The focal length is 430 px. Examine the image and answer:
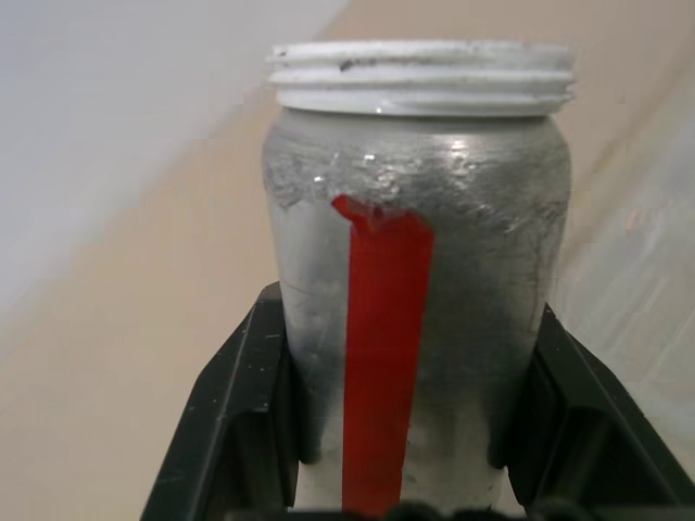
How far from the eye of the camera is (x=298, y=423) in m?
0.07

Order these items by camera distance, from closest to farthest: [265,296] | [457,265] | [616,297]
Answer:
[457,265] < [265,296] < [616,297]

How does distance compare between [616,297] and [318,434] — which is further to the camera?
[616,297]

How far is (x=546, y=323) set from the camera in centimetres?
7.4

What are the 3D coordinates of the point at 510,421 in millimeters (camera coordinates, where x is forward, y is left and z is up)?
(70, -27, -26)

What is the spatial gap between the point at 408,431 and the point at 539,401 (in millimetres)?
20

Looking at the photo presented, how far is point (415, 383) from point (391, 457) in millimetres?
15

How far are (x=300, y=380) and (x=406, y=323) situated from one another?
2.2cm

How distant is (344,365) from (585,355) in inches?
1.54

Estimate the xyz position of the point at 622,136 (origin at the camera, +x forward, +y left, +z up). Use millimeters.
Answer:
(197, -128, 59)

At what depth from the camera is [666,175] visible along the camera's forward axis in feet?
0.58

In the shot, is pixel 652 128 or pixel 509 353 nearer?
pixel 509 353

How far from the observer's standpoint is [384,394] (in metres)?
0.06

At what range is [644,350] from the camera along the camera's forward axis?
0.473 feet

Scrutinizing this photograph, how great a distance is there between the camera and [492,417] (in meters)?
0.07

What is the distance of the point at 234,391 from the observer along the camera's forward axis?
6.1 centimetres

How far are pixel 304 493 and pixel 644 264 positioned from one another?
15.3 centimetres

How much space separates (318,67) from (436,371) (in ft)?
0.14

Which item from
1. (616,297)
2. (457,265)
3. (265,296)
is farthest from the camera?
(616,297)

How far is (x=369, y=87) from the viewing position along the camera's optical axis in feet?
0.18

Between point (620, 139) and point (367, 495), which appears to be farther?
point (620, 139)

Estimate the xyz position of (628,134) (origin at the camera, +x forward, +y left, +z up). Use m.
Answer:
(0.196, -0.130, 0.060)

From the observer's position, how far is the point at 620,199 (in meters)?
0.18
